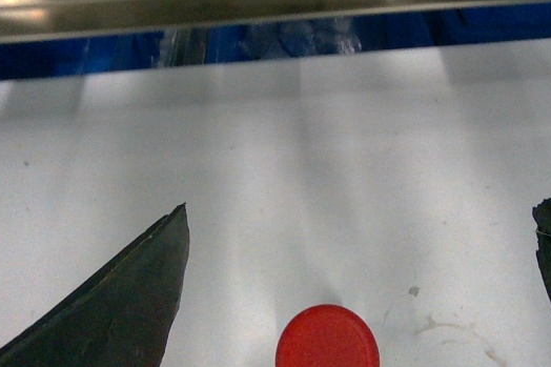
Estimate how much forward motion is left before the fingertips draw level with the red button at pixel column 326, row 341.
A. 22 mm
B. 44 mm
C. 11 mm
A
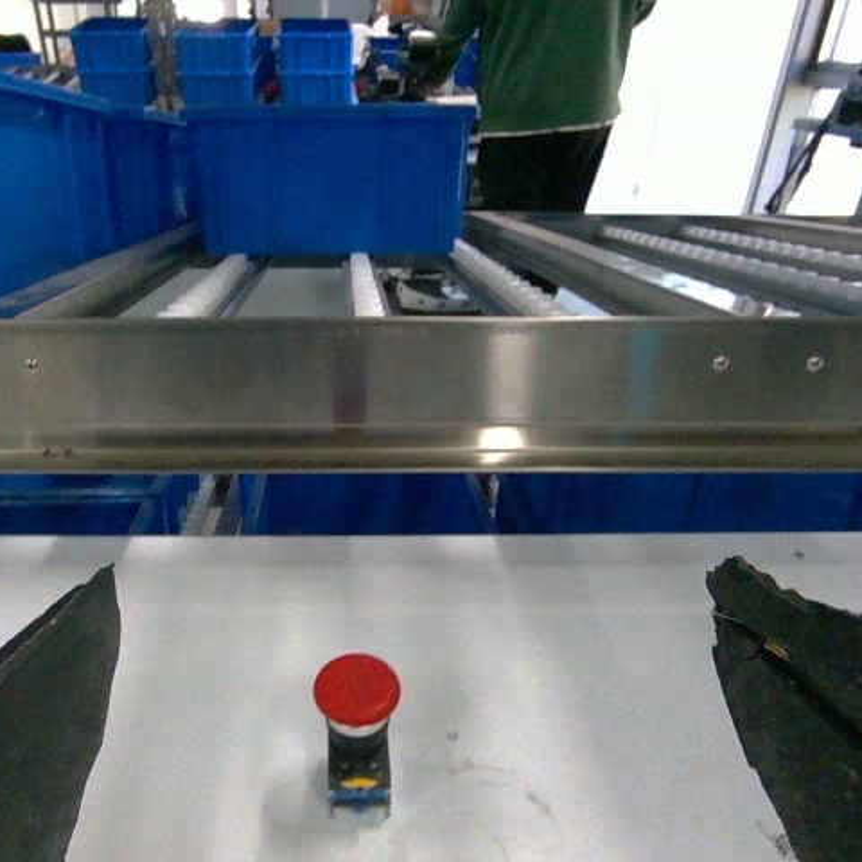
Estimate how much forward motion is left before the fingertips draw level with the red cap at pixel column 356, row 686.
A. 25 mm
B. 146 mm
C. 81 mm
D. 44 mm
B
